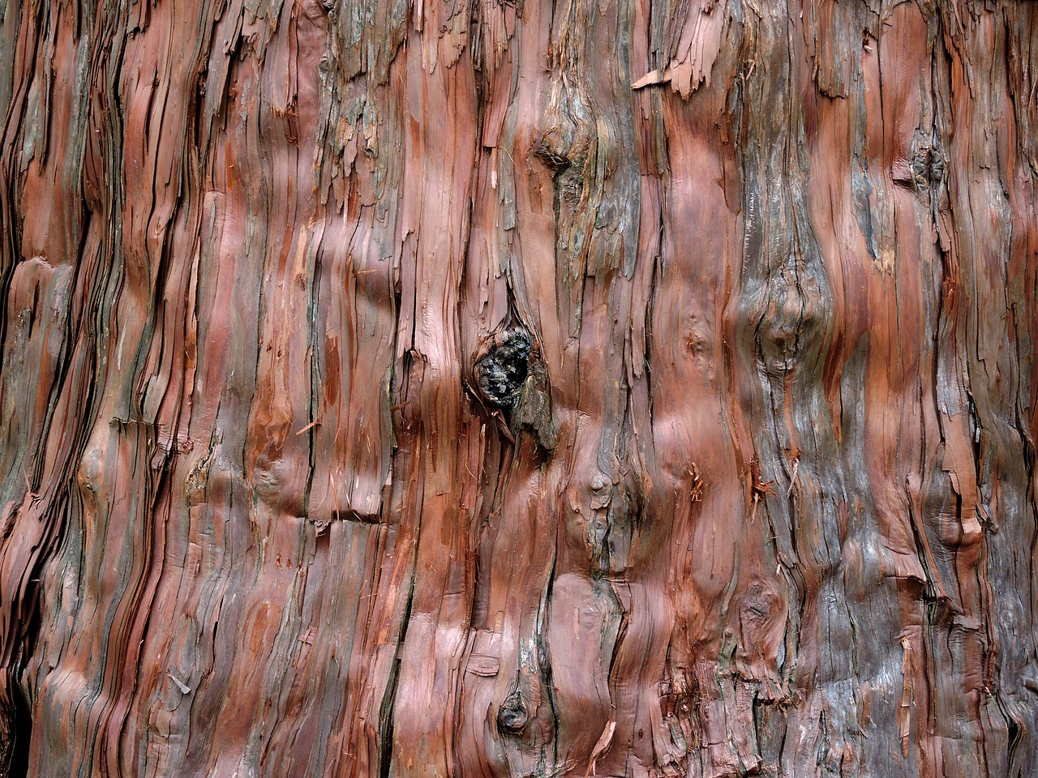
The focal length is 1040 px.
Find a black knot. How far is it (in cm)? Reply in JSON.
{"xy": [504, 367], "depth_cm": 78.9}
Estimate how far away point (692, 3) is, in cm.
81.3
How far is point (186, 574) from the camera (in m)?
0.81
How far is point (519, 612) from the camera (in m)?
0.79
